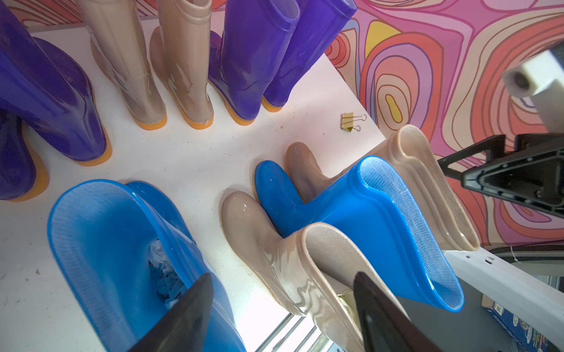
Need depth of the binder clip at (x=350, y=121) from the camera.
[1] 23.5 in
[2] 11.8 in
[1] 23.5 in
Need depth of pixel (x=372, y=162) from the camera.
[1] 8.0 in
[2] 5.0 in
[1] 8.0 in
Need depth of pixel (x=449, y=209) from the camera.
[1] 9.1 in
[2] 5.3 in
[1] 9.1 in
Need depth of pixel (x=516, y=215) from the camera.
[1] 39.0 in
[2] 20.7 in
[2] 20.7 in
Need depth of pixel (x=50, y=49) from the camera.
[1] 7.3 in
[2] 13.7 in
[2] 13.7 in
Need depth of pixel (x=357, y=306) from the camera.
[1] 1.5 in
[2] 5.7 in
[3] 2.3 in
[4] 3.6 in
[4] 3.6 in
